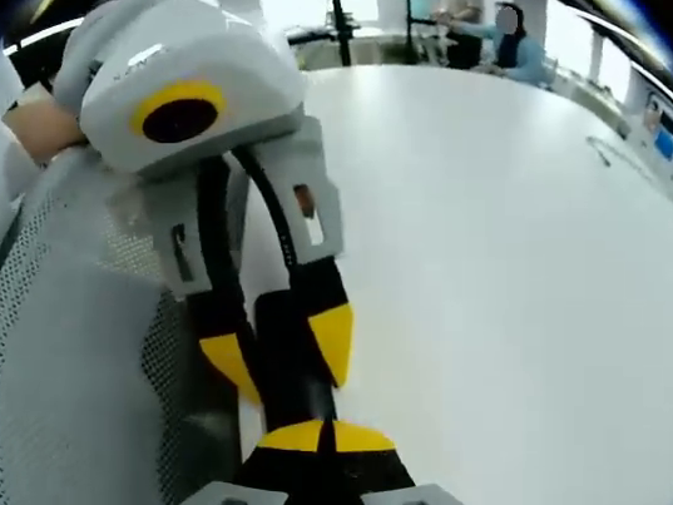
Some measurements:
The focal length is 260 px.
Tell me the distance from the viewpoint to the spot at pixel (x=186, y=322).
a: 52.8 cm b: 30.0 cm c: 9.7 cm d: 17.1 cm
d

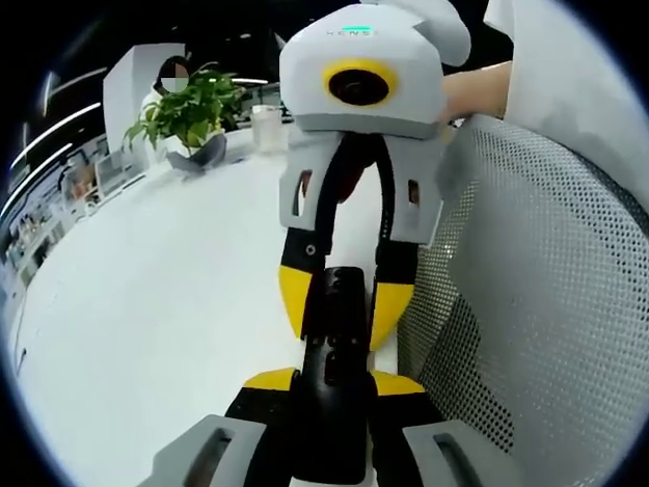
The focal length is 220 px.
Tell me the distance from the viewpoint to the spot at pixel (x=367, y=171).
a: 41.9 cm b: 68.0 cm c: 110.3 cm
a

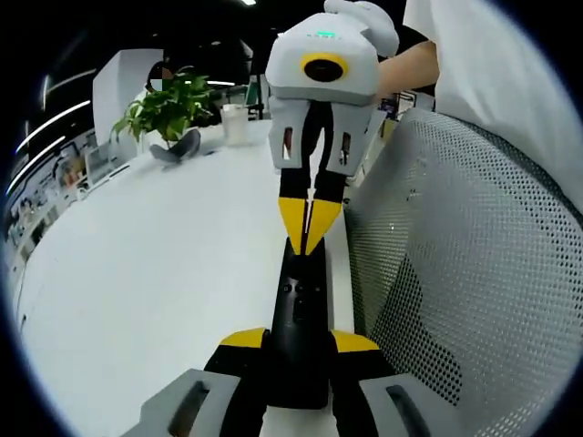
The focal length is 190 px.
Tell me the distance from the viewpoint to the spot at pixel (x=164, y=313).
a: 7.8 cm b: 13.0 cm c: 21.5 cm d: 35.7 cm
b

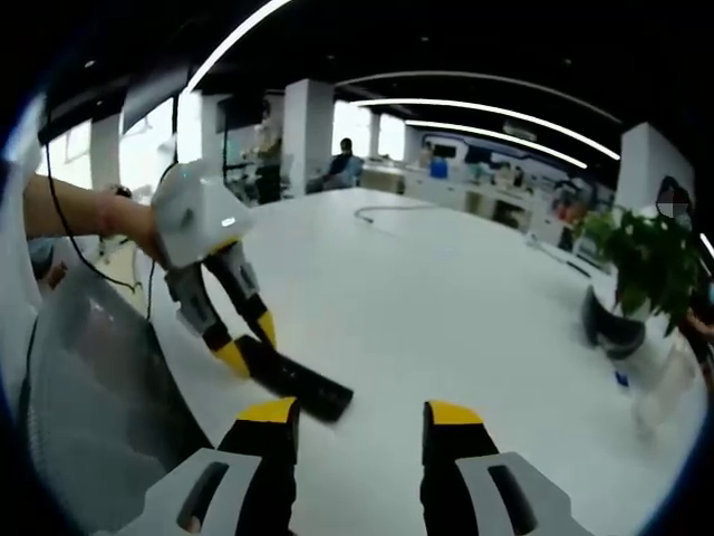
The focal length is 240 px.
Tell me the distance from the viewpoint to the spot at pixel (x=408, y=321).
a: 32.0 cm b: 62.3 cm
a

